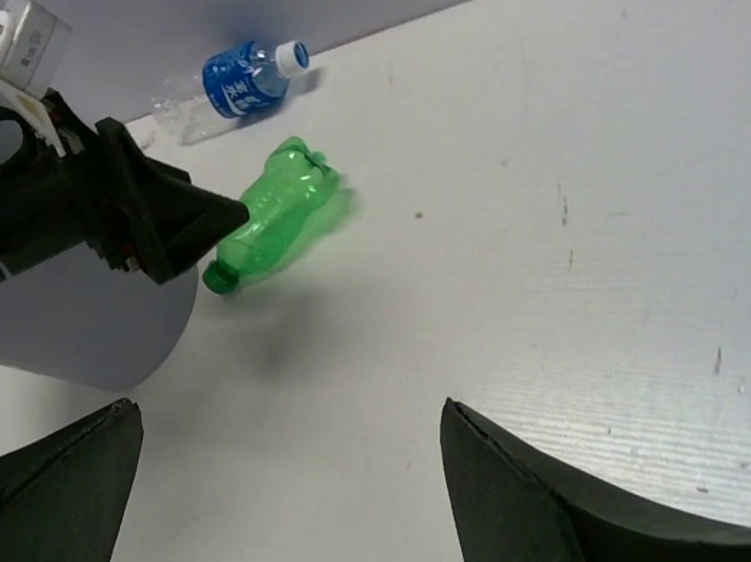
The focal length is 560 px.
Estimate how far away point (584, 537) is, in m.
0.07
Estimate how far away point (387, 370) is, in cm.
41.2
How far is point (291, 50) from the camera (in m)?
0.55
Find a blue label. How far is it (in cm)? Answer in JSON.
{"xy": [233, 92], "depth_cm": 58.4}
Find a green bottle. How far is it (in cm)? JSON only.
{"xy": [296, 184], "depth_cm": 45.2}
